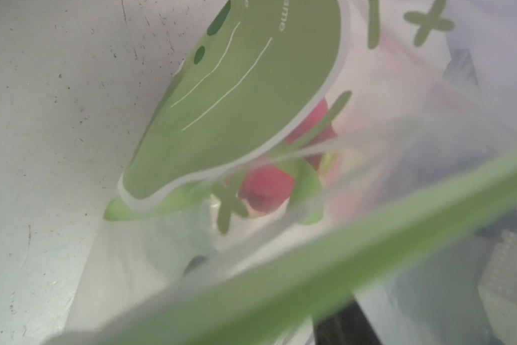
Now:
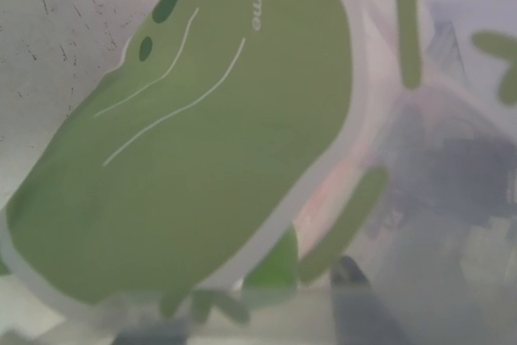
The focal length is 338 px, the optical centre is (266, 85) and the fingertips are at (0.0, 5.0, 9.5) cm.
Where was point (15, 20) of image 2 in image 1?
[103, 26]
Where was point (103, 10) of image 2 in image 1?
[166, 22]
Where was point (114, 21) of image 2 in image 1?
[173, 31]
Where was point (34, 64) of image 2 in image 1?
[114, 61]
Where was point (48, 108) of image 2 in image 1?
[121, 96]
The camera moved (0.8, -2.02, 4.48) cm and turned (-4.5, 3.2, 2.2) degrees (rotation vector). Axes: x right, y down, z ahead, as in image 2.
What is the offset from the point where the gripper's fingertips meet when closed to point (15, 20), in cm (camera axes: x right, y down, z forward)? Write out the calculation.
In image 1: (103, 26)
Lens distortion: small
Corrected for the turn = (103, 26) rotated by (4.5, -3.2, -2.2) degrees = (73, 3)
Shift in x = 73 - 15 = 58 px
Pixels from centre = 73 - 266 = -193 px
Depth = (focal length × move right - pixels from centre × move ahead) / shift = (338 × 0.8 - (-193) × 4.48) / 58 = (270.4 - (-864.64)) / 58 = 1135.04 / 58 = 19.6 cm
Right of the camera ≈ -14.5 cm
Down from the camera ≈ -3.5 cm
Offset = (right, down, depth) - fingertips = (-14.5, -3.5, 19.6) - (0.0, 5.0, 9.5) = (-14.5, -8.5, 10.1) cm
Between the fingers? no
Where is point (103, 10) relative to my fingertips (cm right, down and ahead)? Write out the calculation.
In image 1: (166, 22)
Lens distortion: small
Corrected for the turn = (166, 22) rotated by (4.5, -3.2, -2.2) degrees = (140, -3)
Shift in x = 140 - 103 = 37 px
Pixels from centre = 140 - 266 = -126 px
Depth = (focal length × move right - pixels from centre × move ahead) / shift = (338 × 0.8 - (-126) × 4.48) / 37 = (270.4 - (-564.48)) / 37 = 834.88 / 37 = 22.6 cm
Right of the camera ≈ -10.8 cm
Down from the camera ≈ -4.6 cm
Offset = (right, down, depth) - fingertips = (-10.8, -4.6, 22.6) - (0.0, 5.0, 9.5) = (-10.8, -9.6, 13.1) cm
Between the fingers? no
